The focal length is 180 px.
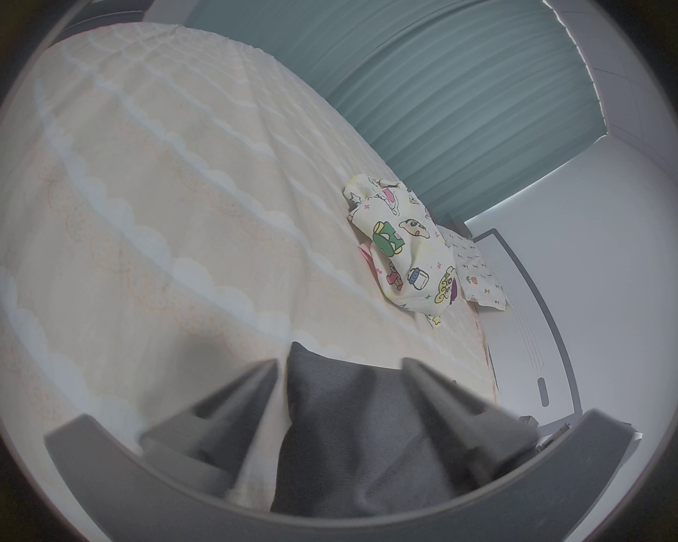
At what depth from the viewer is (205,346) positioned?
73 mm

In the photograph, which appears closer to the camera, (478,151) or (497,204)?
(478,151)

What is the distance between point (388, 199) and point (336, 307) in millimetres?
183

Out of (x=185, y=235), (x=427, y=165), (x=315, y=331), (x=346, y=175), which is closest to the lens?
(x=185, y=235)

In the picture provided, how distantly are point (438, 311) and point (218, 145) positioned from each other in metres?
0.325

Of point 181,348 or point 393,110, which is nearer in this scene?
point 181,348

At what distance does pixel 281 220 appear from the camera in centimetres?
15.1

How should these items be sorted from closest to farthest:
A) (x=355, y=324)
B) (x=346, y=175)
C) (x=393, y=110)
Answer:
1. (x=355, y=324)
2. (x=346, y=175)
3. (x=393, y=110)

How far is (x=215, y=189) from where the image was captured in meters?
0.112

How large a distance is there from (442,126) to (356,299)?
5.324ft

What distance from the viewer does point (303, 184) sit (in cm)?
20.2

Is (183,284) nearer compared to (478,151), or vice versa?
(183,284)

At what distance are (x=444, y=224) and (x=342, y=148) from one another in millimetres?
1644

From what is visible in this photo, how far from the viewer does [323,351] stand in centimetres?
12.6

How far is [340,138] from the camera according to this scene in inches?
18.26

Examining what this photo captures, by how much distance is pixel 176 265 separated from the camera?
7.7cm

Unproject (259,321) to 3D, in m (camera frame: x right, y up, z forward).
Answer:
(-0.046, -0.030, 0.101)

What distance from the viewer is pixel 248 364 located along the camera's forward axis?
85 mm

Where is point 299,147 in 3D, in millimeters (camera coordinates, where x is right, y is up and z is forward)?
(-59, 188, 242)

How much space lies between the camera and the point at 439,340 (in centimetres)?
32.1

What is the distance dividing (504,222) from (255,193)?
187.3 cm

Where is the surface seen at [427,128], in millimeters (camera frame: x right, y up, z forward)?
(680, 1085, 1090)

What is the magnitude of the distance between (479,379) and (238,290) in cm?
81.6
